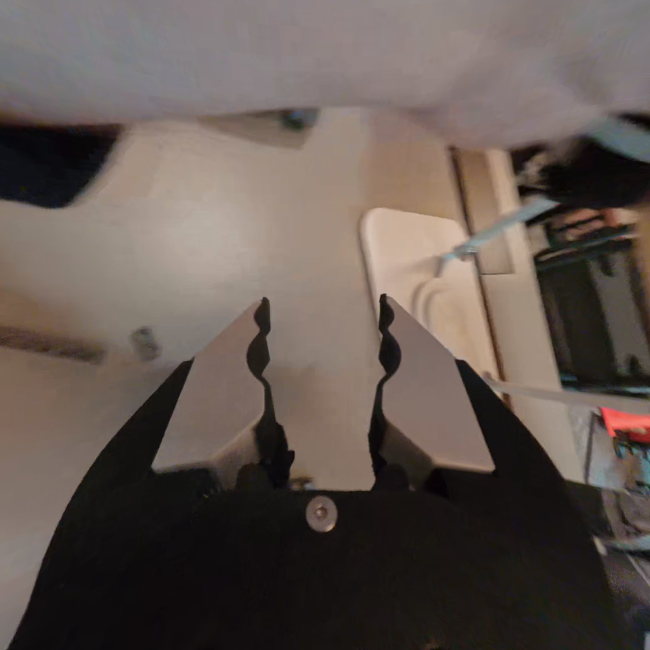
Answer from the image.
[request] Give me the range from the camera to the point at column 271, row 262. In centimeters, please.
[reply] Approximately 19.1 centimeters.
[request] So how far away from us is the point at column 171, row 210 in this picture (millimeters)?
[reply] Roughly 161 millimeters.
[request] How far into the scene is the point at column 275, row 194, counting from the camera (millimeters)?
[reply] 201 millimeters from the camera.
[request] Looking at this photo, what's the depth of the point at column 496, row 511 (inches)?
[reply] Close to 2.1 inches.
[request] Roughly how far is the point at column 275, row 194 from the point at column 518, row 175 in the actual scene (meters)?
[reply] Looks like 1.021 meters.
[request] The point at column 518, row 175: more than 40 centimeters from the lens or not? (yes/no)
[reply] Yes
